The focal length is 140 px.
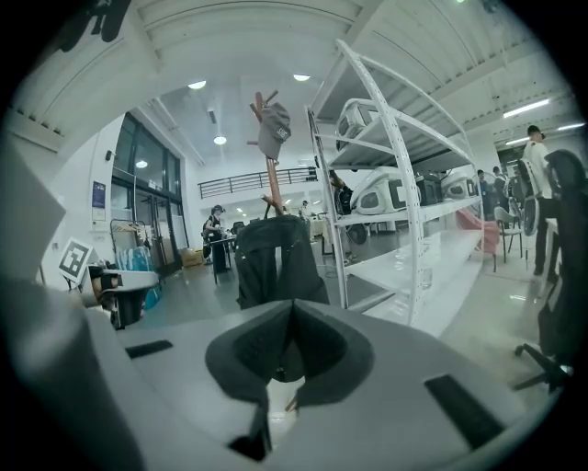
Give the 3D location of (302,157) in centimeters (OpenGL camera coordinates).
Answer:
(47.5, 362.3, -618.5)

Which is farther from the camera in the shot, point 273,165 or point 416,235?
point 273,165

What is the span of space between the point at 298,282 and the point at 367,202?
1.854ft

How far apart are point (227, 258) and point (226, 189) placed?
3.589 m

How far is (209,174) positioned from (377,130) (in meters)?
7.025

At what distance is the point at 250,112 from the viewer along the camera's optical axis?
386.6 cm

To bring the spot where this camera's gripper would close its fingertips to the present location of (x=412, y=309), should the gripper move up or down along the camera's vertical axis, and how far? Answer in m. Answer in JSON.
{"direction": "down", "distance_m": 0.251}

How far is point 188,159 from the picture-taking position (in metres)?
4.867

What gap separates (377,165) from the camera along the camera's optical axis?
3.371ft

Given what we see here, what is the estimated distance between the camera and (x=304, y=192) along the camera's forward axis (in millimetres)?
6231

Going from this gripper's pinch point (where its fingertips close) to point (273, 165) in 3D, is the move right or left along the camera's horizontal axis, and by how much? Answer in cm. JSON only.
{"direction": "left", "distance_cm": 7.0}

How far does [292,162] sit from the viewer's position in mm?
6150

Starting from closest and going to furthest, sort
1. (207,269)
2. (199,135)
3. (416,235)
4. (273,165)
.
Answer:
1. (416,235)
2. (273,165)
3. (207,269)
4. (199,135)

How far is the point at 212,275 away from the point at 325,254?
2.517 meters

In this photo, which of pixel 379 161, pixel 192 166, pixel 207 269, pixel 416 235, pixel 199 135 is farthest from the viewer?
pixel 192 166

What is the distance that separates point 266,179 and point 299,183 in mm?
1515

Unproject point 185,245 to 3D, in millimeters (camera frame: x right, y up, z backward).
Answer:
(-4164, -472, -4557)

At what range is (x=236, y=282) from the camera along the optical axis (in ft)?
6.982

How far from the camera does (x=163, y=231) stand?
10.979 feet

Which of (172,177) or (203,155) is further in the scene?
(203,155)

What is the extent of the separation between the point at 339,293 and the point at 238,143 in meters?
6.848

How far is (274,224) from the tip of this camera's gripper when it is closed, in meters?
0.360

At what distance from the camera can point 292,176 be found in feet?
20.080

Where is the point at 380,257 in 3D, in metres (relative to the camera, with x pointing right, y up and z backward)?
(0.735, -0.202, -1.035)

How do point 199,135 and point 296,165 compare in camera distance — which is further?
point 296,165

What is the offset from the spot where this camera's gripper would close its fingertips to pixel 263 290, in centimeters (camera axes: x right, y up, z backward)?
(-9.4, -14.2, -33.9)

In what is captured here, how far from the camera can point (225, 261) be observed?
2.971 metres
